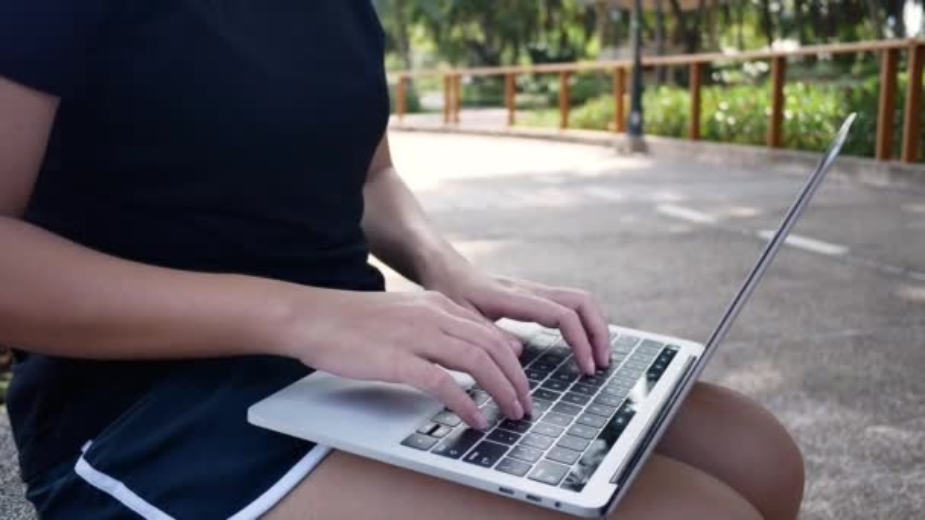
* **distance between point 248,222 and the laptop keyboard @ 554,415:** 289 millimeters
* **depth at point 197,61:** 1193 millimeters
* **camera depth of the laptop keyboard @ 554,415:** 1195 millimeters
* **depth of point 406,402:** 1173 millimeters
* **point 99,35 depth value:** 1142 millimeters
